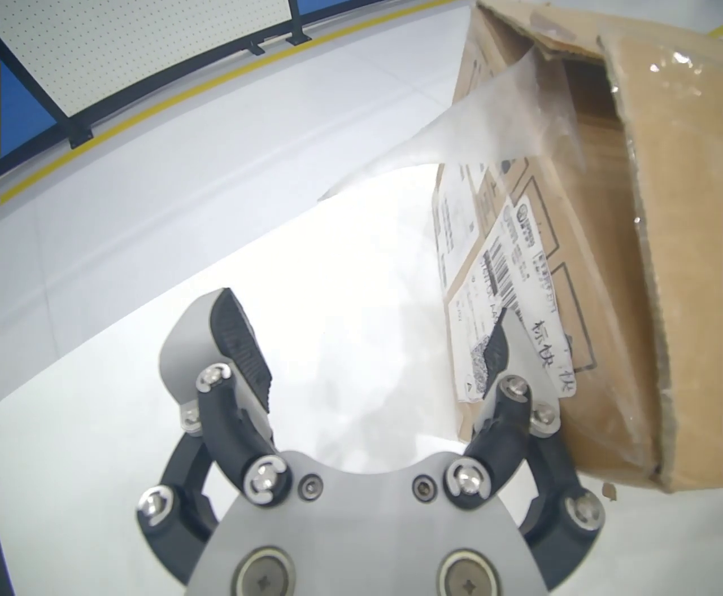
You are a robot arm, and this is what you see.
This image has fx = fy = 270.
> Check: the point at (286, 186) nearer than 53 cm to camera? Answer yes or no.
no
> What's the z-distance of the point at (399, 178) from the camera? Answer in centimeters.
about 30 cm
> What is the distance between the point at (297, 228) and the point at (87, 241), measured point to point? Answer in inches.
about 58 in
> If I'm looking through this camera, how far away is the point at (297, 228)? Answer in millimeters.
about 280 mm
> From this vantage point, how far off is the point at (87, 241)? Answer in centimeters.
about 113 cm
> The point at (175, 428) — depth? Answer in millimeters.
about 206 mm
